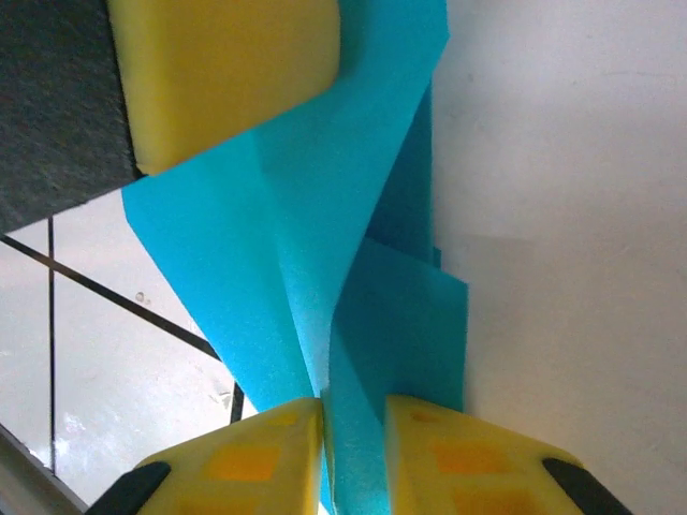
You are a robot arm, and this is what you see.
Q: What's the camera's distance to the spot at pixel [319, 109]? Use inches.
A: About 3.2 in.
Q: What depth would a depth sensor at the camera report for the spot at pixel [685, 263]? Use inches.
A: About 2.5 in.
Q: Where along the depth axis is the spot at pixel [511, 267], counting from the camera? Use inches.
A: About 3.0 in.
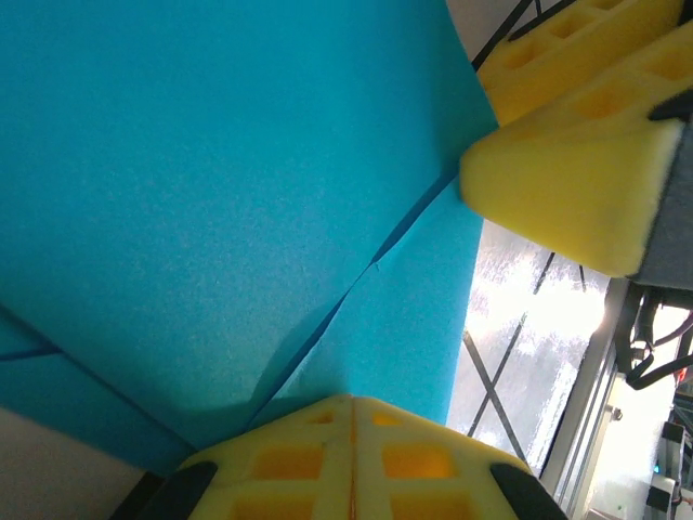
Q: What's the camera's distance to the spot at pixel [582, 285]? Use inches.
A: About 9.3 in.
Q: What depth would a depth sensor at the camera report for the spot at pixel [392, 385]? Use inches.
A: About 4.2 in.
Q: Where along the depth axis is the spot at pixel [653, 260], counting from the camera? Use inches.
A: About 3.3 in.
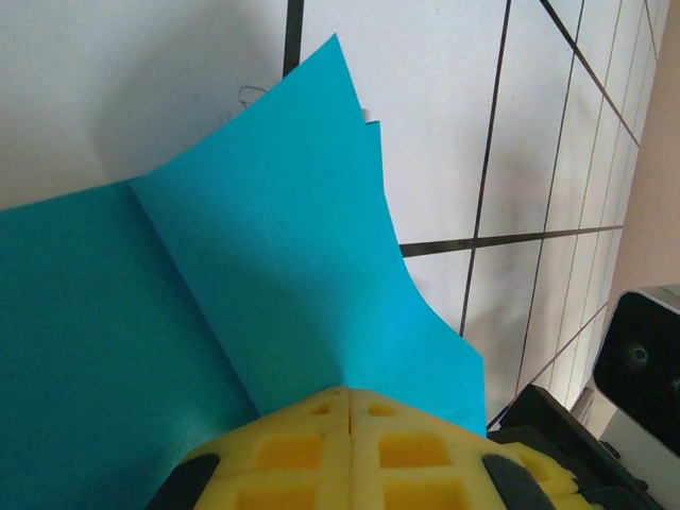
Q: What's the camera's distance to the spot at pixel [476, 94]? Use inches.
A: About 5.5 in.
Q: What depth would a depth sensor at the camera report for the spot at pixel [543, 142]? Use inches.
A: About 8.1 in.
Q: Where along the depth axis is the spot at pixel [191, 213], counting from the camera? Use inches.
A: About 2.4 in.
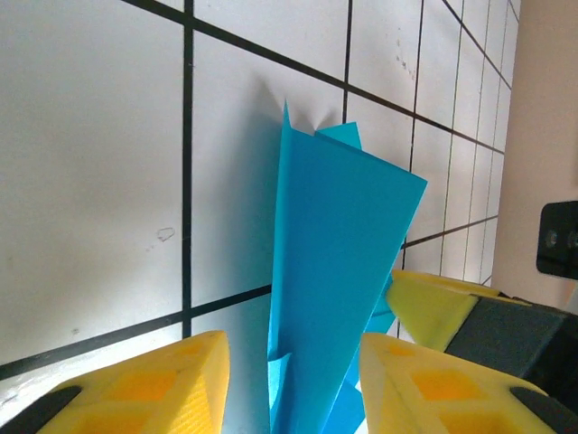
Q: What's the camera's distance to the spot at pixel [112, 299]? Use inches.
A: About 4.2 in.
Q: What depth would a depth sensor at the camera report for the spot at pixel [339, 178]? Use inches.
A: About 5.8 in.
Q: Where along the depth axis is the spot at pixel [260, 411], counting from the camera? Use inches.
A: About 6.6 in.
